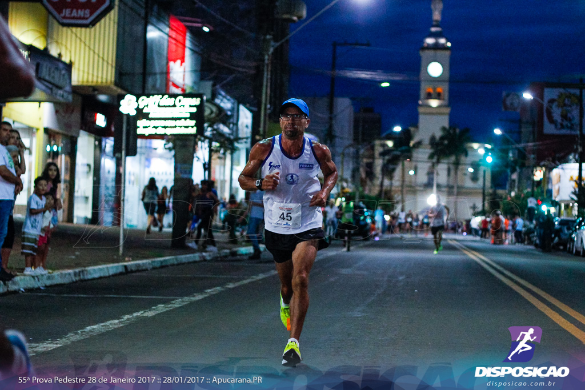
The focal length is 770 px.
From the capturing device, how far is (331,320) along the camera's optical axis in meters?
8.28

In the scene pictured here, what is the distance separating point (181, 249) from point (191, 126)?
10.5 feet

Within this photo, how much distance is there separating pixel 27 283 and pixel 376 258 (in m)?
11.1

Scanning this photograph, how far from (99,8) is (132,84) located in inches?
323

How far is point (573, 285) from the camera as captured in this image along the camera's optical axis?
13836mm

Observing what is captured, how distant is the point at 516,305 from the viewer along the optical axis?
9992 millimetres

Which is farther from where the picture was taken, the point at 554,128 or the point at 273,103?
the point at 554,128

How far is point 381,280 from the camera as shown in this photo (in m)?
13.5

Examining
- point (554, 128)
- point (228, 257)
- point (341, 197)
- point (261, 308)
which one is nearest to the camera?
point (261, 308)

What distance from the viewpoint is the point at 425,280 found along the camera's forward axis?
13570mm

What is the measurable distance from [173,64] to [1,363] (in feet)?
107

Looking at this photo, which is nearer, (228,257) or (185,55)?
(228,257)

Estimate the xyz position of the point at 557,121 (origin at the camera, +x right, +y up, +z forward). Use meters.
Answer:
(25.44, 7.01, 73.81)

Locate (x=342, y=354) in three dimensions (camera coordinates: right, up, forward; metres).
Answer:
(0.40, -1.29, 6.22)

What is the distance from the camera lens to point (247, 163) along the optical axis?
6.38 m

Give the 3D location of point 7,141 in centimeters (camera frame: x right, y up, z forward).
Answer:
(-374, 70, 1010)

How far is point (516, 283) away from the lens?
44.4 ft

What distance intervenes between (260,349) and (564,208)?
42.2 m

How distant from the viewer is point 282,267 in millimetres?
6324

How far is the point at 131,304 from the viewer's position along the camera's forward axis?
30.9ft

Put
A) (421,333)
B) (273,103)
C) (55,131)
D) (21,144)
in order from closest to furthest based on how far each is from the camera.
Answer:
(421,333) → (21,144) → (55,131) → (273,103)

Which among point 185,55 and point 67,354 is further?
point 185,55

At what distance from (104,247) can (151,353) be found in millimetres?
12404
